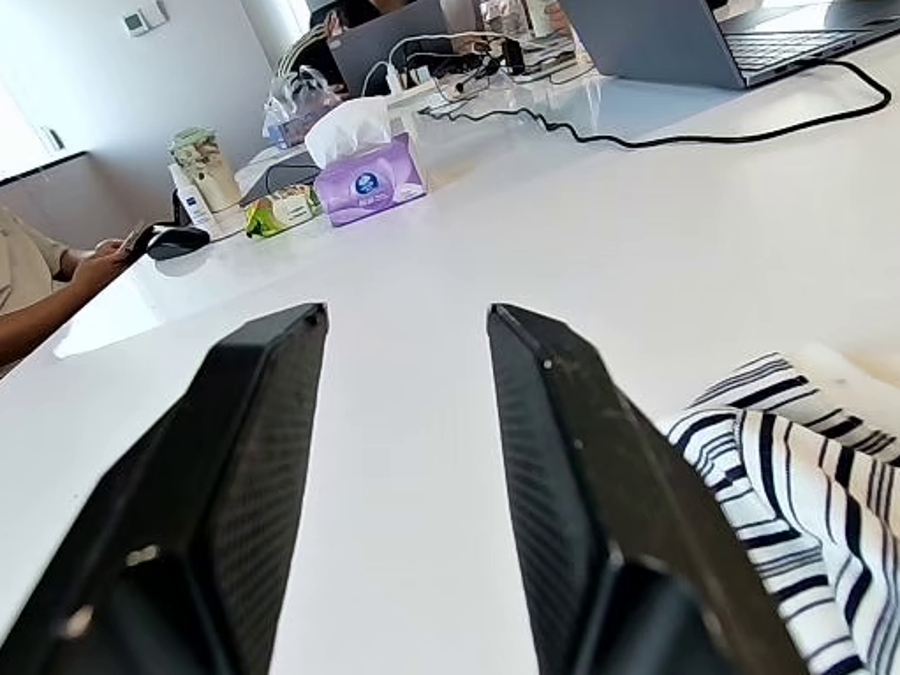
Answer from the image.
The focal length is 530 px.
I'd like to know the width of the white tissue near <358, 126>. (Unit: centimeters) 5.8 centimeters wide.
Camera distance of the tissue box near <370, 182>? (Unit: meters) Somewhere near 0.599 meters.
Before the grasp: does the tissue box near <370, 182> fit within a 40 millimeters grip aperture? No
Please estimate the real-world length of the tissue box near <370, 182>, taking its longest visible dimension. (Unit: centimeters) Around 11.2 centimeters long.
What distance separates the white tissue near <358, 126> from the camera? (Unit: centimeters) About 61.6 centimeters.
